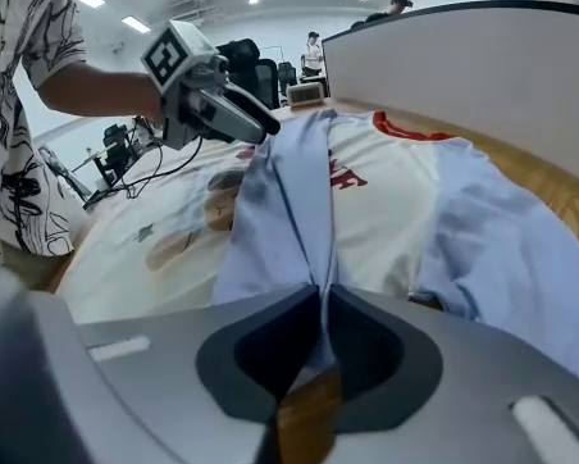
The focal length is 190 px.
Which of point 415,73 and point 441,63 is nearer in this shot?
point 441,63

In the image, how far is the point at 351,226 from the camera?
161mm

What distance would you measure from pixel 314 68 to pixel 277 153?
4261 mm

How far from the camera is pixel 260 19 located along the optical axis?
328.9 centimetres

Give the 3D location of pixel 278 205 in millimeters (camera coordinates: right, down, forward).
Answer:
(-10, -24, 178)

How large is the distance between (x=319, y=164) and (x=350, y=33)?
0.57 metres

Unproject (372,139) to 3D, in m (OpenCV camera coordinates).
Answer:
(0.136, -0.153, 0.278)

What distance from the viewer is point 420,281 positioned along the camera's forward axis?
0.339ft

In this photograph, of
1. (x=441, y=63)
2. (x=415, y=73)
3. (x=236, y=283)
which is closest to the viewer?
(x=236, y=283)

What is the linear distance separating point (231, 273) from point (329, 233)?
0.08m

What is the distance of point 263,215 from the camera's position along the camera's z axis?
0.17 metres

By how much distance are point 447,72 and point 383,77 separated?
210 millimetres

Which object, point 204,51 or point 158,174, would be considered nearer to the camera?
point 204,51

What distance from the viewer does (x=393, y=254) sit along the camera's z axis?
0.13 meters

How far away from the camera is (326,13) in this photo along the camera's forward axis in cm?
321.2

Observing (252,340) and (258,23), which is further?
(258,23)

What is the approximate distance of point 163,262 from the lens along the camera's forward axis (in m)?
0.18

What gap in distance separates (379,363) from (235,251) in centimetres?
12.4

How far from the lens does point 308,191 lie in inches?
7.40

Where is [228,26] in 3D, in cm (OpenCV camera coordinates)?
(-188.8, -508.4, 329.6)

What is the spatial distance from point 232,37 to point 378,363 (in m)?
6.25

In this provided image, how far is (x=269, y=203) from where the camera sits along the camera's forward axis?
18.2 centimetres

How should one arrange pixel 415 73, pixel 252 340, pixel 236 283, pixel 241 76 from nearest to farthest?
pixel 252 340, pixel 236 283, pixel 415 73, pixel 241 76
